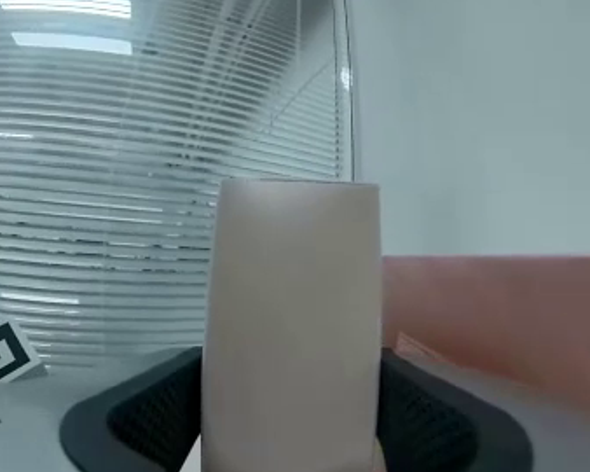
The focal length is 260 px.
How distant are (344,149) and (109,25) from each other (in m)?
0.652

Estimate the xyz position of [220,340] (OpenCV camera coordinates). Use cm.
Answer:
(-2.3, 3.3, 8.0)

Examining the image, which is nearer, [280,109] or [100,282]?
[100,282]

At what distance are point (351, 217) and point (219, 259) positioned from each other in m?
0.045

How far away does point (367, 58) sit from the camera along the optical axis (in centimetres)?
69.4

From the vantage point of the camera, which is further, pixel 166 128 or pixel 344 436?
pixel 166 128

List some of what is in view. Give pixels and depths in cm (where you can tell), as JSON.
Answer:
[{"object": "pink box", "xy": [535, 313]}, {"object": "beige box", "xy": [288, 350], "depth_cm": 8.1}]

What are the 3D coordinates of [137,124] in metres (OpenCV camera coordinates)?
(-0.316, -0.219, 0.452)

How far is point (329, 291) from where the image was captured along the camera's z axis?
85 mm

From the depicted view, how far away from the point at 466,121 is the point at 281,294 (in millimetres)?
818

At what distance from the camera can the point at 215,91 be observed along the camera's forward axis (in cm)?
53.2

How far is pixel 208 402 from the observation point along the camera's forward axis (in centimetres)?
7.7

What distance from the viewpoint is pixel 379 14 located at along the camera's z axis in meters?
0.749

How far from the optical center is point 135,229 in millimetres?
453

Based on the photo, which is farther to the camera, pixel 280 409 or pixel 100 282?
pixel 100 282

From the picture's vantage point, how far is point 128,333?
0.435 metres

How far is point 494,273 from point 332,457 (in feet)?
0.353

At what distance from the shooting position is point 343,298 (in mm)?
85
